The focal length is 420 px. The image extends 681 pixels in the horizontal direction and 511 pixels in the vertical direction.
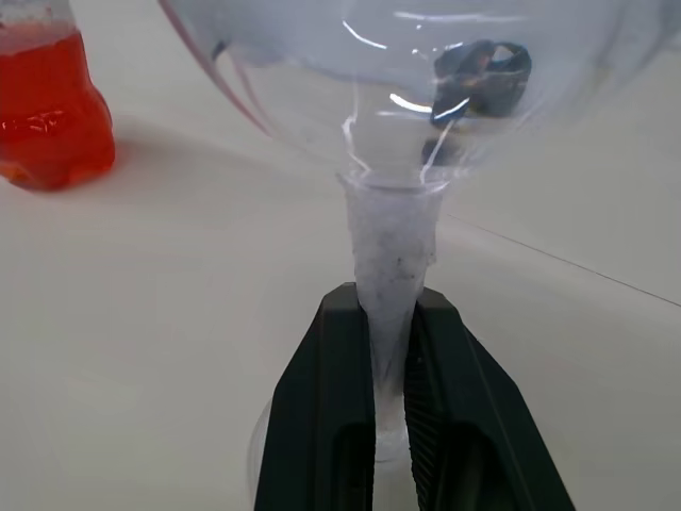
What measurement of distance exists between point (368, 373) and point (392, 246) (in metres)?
0.027

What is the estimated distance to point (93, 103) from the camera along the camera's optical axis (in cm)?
24.5

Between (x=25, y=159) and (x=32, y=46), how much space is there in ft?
0.195

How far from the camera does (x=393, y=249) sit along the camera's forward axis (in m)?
0.080

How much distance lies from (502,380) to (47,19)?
27.7cm

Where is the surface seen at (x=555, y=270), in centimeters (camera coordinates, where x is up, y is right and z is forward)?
(-0.8, 10.7, 20.4)

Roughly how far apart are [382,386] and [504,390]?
0.024m

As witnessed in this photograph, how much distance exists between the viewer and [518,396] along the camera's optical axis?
65 millimetres

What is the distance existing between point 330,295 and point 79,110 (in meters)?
0.233

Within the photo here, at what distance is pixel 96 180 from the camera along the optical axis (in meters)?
0.261

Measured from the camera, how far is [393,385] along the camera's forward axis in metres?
0.082

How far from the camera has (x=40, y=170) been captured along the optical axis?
0.786 feet

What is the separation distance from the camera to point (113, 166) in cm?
27.0

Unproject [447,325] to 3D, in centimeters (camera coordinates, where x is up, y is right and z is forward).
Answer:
(-1.2, 1.9, 7.2)

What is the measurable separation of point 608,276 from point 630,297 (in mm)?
14

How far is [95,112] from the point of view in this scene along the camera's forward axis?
246 mm

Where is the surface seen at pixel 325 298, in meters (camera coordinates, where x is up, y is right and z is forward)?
(-0.008, -0.002, 0.078)

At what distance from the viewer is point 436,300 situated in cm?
7.6
